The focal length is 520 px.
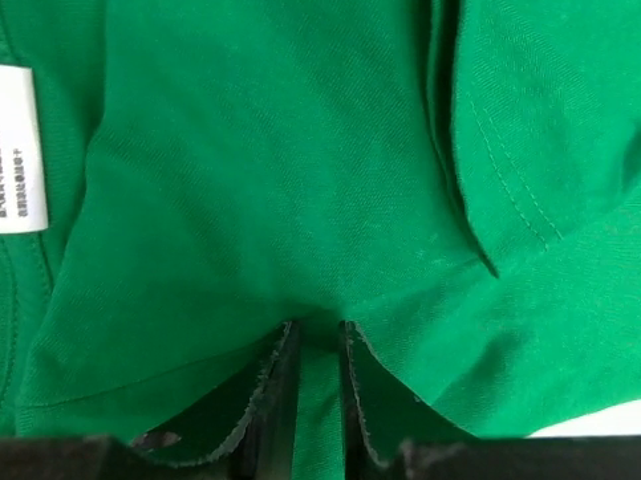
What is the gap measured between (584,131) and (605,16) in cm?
3.2

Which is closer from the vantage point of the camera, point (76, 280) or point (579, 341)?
point (76, 280)

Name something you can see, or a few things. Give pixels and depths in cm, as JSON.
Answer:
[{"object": "stitched hem", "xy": [506, 183], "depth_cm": 14.5}, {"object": "bright green cloth t-shirt", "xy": [248, 157], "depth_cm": 12.2}]

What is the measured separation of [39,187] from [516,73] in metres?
0.121

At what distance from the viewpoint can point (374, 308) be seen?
146mm

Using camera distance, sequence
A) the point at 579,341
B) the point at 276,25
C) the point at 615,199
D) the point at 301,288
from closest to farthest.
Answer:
the point at 276,25 → the point at 301,288 → the point at 615,199 → the point at 579,341

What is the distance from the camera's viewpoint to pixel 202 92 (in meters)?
0.114

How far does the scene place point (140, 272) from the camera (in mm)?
124

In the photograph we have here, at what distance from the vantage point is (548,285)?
0.167 m

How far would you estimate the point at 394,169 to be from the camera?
133mm

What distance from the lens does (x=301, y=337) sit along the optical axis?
0.145 m

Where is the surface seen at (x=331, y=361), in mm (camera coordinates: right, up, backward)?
(3, -35, -151)

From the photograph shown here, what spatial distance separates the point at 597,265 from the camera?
0.171 meters

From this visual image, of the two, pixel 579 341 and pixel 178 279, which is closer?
pixel 178 279

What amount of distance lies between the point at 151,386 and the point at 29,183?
0.058 metres

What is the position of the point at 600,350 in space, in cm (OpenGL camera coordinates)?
(10.6, -4.2, -19.0)

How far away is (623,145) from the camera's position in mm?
155
